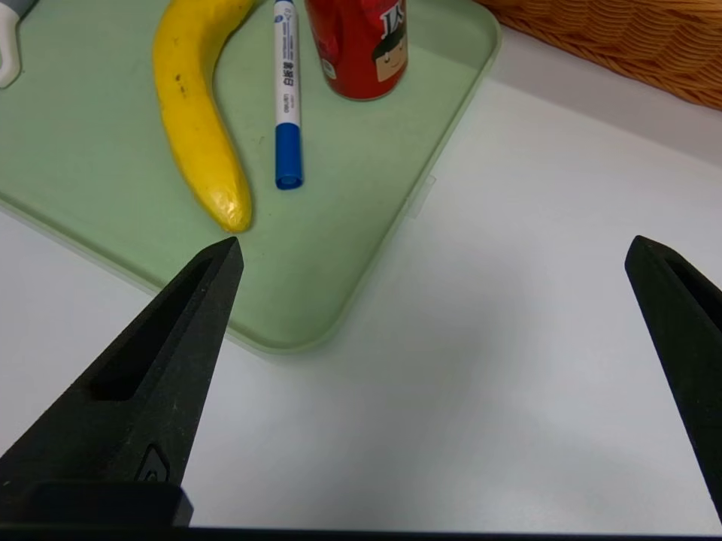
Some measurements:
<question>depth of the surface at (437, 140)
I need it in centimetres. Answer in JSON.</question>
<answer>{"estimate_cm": 30.4}</answer>
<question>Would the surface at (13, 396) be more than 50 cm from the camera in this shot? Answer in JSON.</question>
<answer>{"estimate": false}</answer>
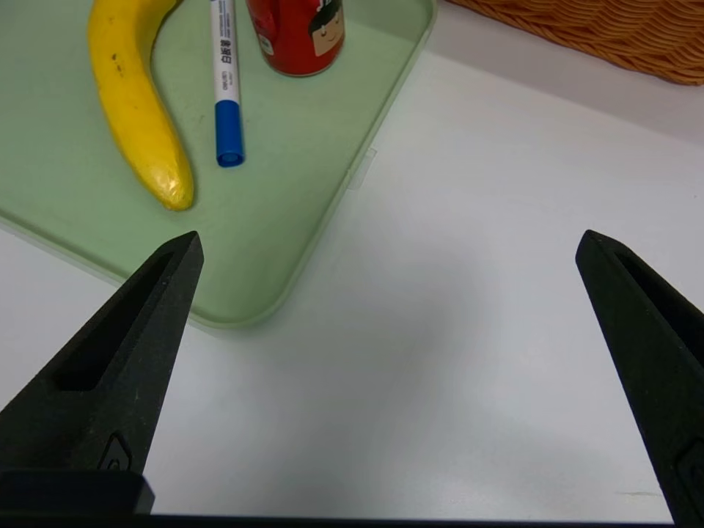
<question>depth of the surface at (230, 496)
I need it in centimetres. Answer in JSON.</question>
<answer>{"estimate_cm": 22.9}</answer>
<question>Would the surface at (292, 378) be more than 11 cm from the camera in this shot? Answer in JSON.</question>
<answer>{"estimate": true}</answer>
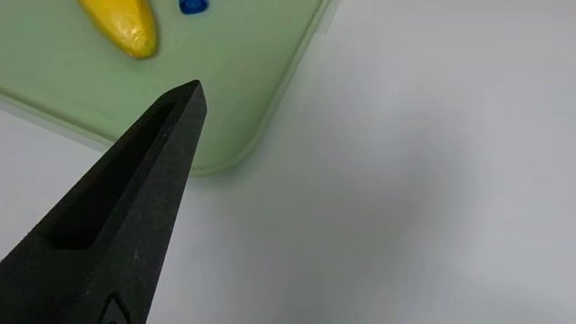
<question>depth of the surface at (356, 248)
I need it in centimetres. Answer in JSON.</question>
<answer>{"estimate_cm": 25.5}</answer>
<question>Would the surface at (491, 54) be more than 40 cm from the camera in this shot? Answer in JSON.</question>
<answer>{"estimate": false}</answer>
